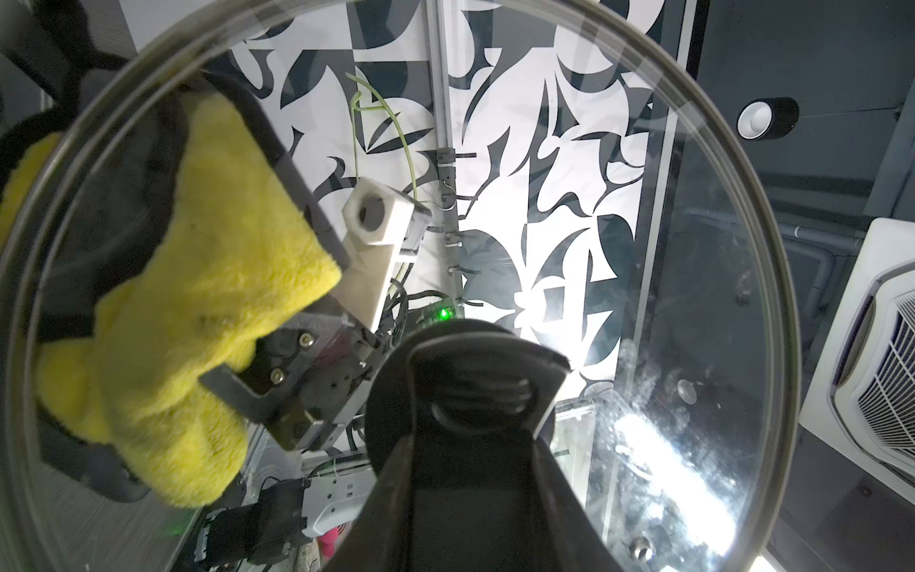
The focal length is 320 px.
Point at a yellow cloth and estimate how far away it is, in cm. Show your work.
Position in the image: (239, 267)
Opposite edges: (117, 450), (274, 174)
Apparent size = √((274 − 117)² + (450 − 174)²) = 318 px
True size ≈ 10.1 cm
Depth = focal length × true size / apparent size = 320 × 10.1 / 318 = 10.2 cm
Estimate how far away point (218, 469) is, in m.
0.132
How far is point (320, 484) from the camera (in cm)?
7.8
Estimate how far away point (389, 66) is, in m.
0.577
